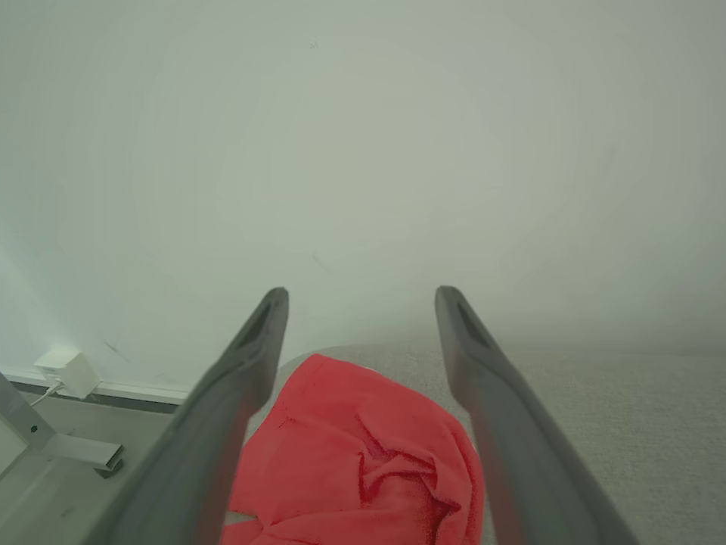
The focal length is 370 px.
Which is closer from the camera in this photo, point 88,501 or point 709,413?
point 709,413

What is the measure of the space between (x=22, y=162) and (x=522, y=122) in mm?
653

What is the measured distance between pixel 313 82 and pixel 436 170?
6.00 inches

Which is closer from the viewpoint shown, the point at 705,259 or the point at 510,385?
the point at 510,385

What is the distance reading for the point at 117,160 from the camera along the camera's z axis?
0.46 m

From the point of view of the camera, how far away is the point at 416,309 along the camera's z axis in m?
0.46

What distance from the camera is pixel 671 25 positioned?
11.39 inches

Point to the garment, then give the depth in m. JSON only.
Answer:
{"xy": [358, 454], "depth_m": 0.231}

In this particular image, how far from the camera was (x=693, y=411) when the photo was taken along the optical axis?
255mm

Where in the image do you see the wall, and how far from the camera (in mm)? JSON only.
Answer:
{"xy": [358, 152], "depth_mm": 391}

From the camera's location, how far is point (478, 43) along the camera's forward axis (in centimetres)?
32.7

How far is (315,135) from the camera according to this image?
393 millimetres

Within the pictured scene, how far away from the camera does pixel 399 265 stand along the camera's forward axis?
43.7 centimetres

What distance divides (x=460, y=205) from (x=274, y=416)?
10.92 inches

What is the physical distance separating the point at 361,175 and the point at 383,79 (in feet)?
0.31

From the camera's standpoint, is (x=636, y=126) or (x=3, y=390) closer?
(x=636, y=126)

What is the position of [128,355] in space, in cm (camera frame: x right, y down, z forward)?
(-42.1, 14.9, 63.5)

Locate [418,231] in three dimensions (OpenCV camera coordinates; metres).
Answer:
(0.063, -0.046, 0.414)

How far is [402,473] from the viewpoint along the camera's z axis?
20.9cm
